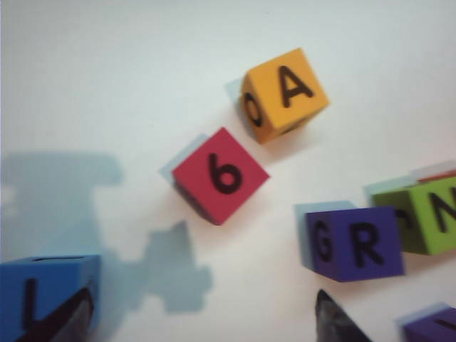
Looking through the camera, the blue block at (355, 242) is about 23 cm away.
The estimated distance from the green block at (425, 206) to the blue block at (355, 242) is 6 cm.
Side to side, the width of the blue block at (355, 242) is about 7 cm.
